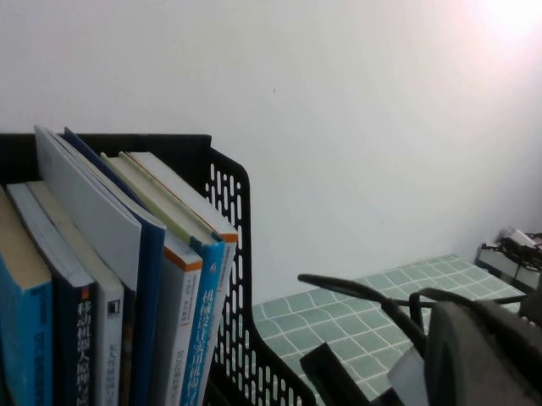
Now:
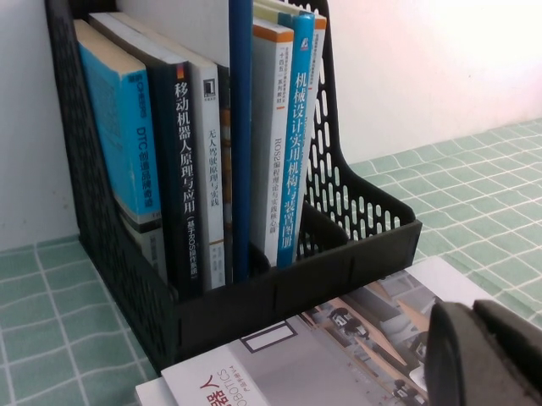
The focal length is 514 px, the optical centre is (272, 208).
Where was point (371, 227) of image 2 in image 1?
[275, 399]
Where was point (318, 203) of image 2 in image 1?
[227, 360]
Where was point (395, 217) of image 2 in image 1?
[298, 397]
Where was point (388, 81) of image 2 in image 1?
[306, 227]
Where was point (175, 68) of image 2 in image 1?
[80, 290]
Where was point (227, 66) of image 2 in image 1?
[134, 290]
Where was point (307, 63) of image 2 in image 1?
[215, 281]
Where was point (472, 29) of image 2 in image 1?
[385, 183]
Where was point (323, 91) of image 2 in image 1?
[240, 256]
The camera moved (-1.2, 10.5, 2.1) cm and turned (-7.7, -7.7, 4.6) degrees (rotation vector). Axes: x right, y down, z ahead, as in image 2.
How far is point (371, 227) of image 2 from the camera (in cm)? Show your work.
Same point in image 1: (275, 399)
Lens distortion: small
With the camera's turn undone = (275, 399) rotated by (7.7, 7.7, -4.6) degrees = (355, 322)
Parallax in y = 322 - 227 = 95 px
Pixels from centre = 322 - 208 = 114 px
Depth = (focal length * move down - pixels from centre * move ahead) / parallax = (514 * 10.5 - 114 * 2.1) / 95 = (5397 - 239.4) / 95 = 5157.6 / 95 = 54.3 cm
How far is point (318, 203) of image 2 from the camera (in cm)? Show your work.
Same point in image 1: (227, 360)
Lens distortion: small
With the camera's turn undone = (227, 360) rotated by (7.7, 7.7, -4.6) degrees = (306, 287)
Parallax in y = 287 - 203 = 84 px
Pixels from centre = 287 - 208 = 79 px
Depth = (focal length * move down - pixels from centre * move ahead) / parallax = (514 * 10.5 - 79 * 2.1) / 84 = (5397 - 165.9) / 84 = 5231.1 / 84 = 62.3 cm
